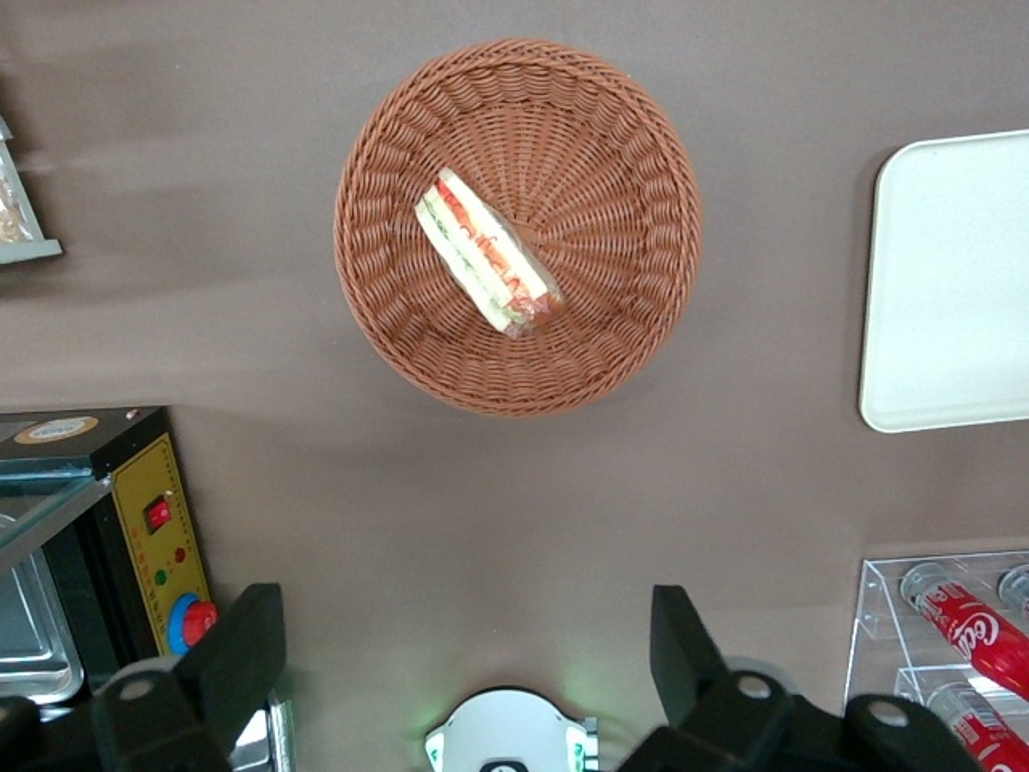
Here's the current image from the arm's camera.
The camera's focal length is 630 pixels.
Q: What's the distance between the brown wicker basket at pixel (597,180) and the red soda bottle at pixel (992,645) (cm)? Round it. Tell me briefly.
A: Estimated: 54 cm.
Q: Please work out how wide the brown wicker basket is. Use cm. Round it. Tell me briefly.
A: 29 cm wide.
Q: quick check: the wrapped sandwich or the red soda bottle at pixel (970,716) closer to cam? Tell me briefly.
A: The wrapped sandwich is closer to the camera.
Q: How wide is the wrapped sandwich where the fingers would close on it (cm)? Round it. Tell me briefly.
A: Approximately 5 cm.
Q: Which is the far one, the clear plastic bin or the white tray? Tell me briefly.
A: The clear plastic bin is the farther one.
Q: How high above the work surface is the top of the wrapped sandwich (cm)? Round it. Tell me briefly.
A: It reaches 13 cm.
